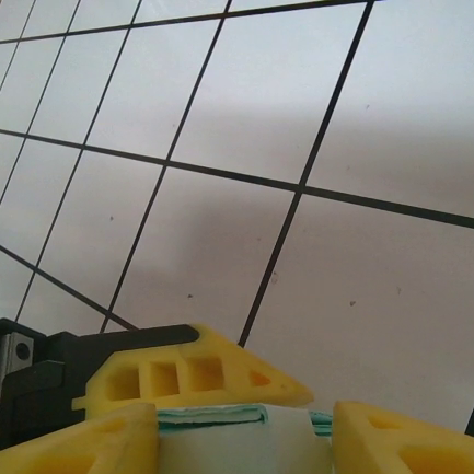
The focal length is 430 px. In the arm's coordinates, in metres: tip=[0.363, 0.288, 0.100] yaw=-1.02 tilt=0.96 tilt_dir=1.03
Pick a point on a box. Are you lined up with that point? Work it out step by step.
Box: at (243, 471)
Spot straight below the gripper: (245, 426)
Offset right in the picture ≈ 0.007 m
Offset up in the picture ≈ -0.008 m
Picture right, in the arm's axes = (cos(yaw), sin(yaw)) = (cos(-1.02), sin(-1.02)) = (0.523, -0.852)
Picture up, in the arm's axes = (-sin(yaw), cos(yaw)) = (0.852, 0.523)
Move = offset right × picture right + offset up × picture up = 0.007 × (0.523, -0.852) + (-0.008) × (0.852, 0.523) = (-0.003, -0.010) m
Goal = tip + move = (0.363, 0.288) + (-0.003, -0.010) = (0.360, 0.278) m
Distance to move = √((-0.003)² + (-0.010)²) = 0.010 m
Lined up (within 0.02 m)? 0.010 < 0.02, so yes
